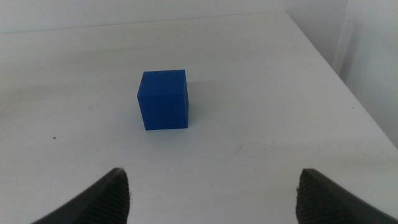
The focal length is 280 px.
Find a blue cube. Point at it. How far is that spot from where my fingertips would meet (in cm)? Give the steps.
Where the fingertips would meet: at (212, 189), depth ≈ 11.9 cm
Blue cube: at (163, 99), depth ≈ 30.4 cm
Ahead = object depth − fingertip depth = 30.4 − 11.9 = 18.5 cm
Right of the fingertips ≈ -4.2 cm
Down from the fingertips ≈ -4.8 cm
Distance = √(ahead² + right² + down²) = √(18.5² + (-4.2)² + (-4.8)²) = 19.6 cm
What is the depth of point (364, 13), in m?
0.54
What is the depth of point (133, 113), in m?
0.36
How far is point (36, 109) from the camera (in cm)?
38.2
